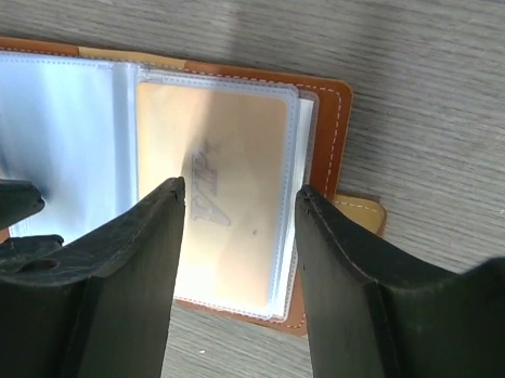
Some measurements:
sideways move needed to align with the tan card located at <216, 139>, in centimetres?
Left by 0.8 centimeters.
